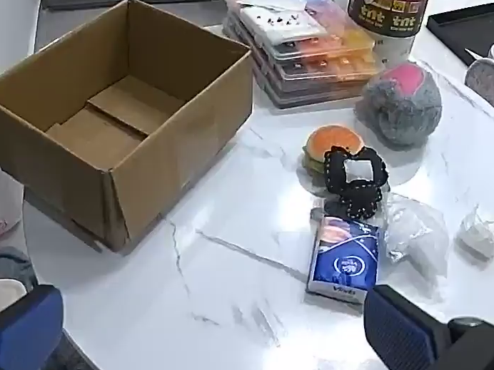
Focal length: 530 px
From the camera, how far is the blue tissue pack? -> 42.0 cm
For my lab report, what is the width of the blue tissue pack? -> 5.4 cm
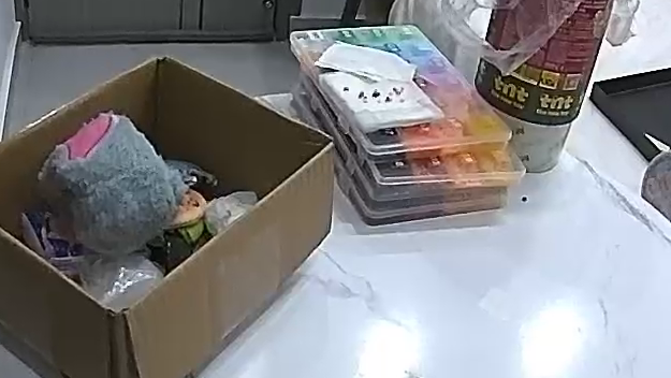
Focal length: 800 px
From the camera, how far is the grey plush toy? -> 44.9 cm
For my lab report, what is the width of the grey plush toy? -> 6.6 cm
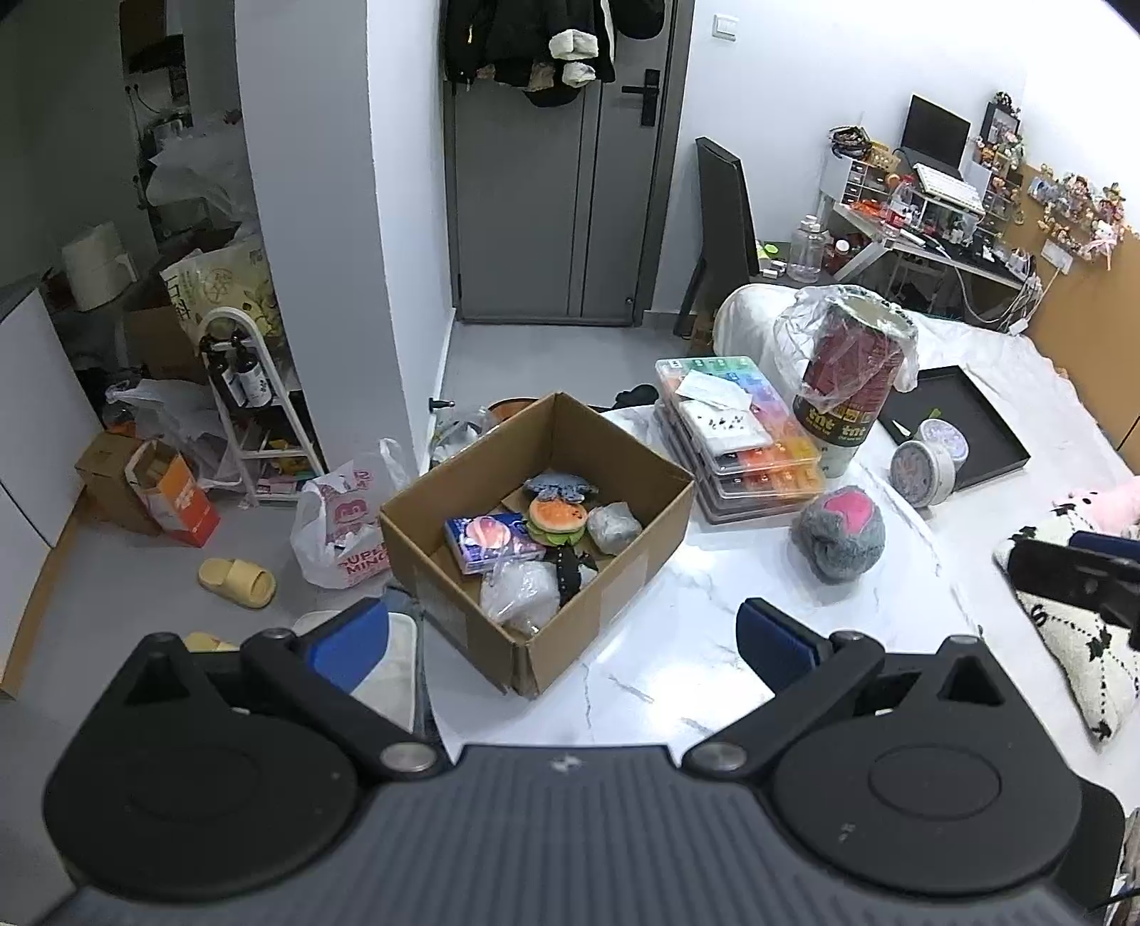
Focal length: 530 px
From the camera, how far is the cardboard box at pixel <556, 432>? -> 50.8 cm
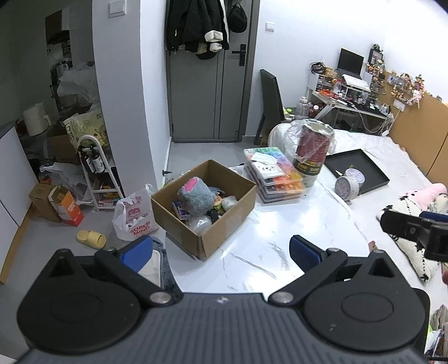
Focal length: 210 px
From the camera, how far is the black tray? -> 125.7 cm
